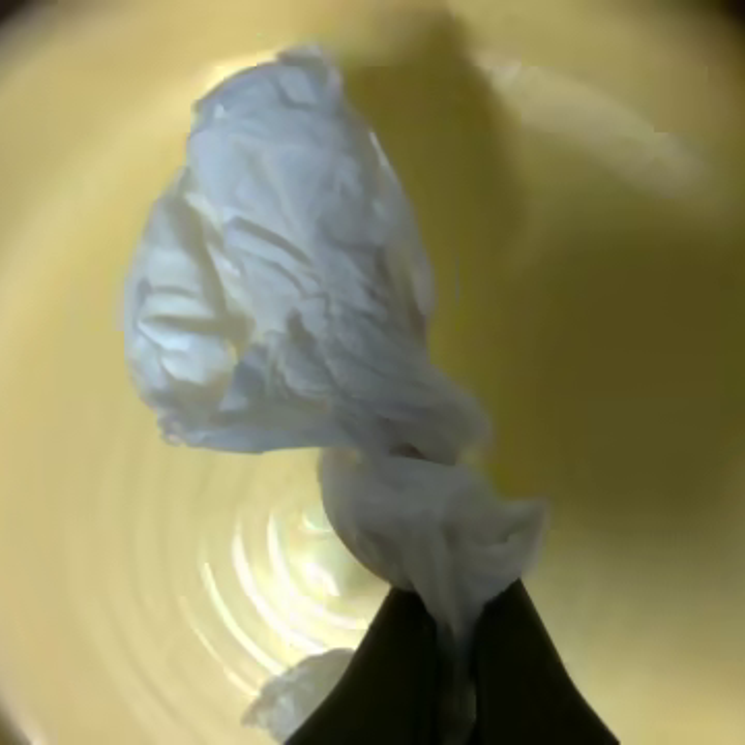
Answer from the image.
Input: In image terms, is the needed movement of the crumpled white tissue @ (290, 311) to the left or to the right to align it with the gripper?
Output: right
Input: After the gripper moves 52 mm in its pointing direction, are the fingertips beyond the point level with the crumpled white tissue @ (290, 311)? Write 1 for yes and 0 for no.
Output: 1
Input: Quick one: down or up in the image to get the gripper lined up with the crumpled white tissue @ (290, 311)?
Output: up
